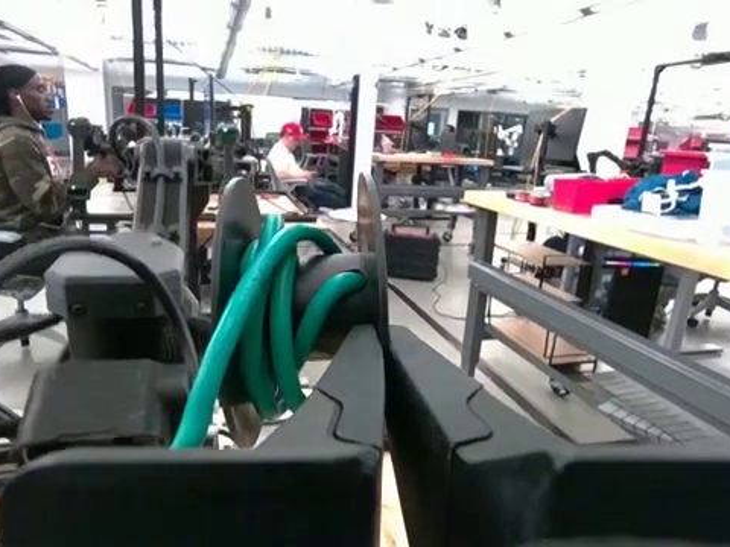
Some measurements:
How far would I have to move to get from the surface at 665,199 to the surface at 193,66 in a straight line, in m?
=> 4.79
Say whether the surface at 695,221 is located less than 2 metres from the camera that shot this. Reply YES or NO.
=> YES
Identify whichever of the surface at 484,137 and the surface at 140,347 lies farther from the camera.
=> surface at 484,137
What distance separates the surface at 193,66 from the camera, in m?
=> 4.89
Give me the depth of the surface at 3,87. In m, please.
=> 2.07
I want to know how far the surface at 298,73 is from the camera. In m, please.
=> 5.14
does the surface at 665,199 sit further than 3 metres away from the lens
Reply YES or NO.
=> NO
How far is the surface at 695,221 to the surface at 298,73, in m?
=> 4.66
